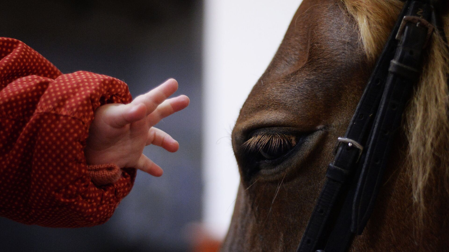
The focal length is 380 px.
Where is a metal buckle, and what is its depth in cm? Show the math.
Location: (418, 24)
Opposite edges: (400, 25), (432, 28)
Size in the image = √((432 − 400)² + (28 − 25)²) = 32 px
Physical size ≈ 2.5 cm
Distance from the camera = focal length × physical size ÷ size in the image = 380 × 2.5 ÷ 32 = 29.7 cm
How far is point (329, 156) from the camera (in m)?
0.309
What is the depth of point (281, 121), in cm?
31.7
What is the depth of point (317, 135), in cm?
31.1
